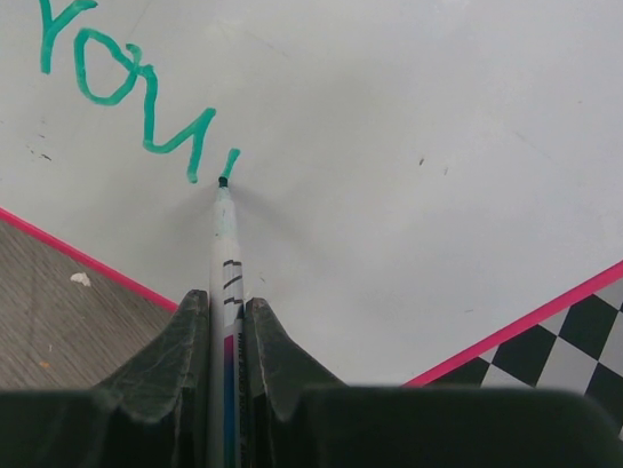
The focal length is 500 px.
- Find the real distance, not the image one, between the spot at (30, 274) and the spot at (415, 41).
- Somewhere around 20.1 centimetres.
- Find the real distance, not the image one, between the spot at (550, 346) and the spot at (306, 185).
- Somewhere around 22.0 centimetres.
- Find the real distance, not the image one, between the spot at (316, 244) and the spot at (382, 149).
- Somewhere around 4.7 centimetres.
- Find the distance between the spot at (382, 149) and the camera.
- Somewhere near 16.7 centimetres.
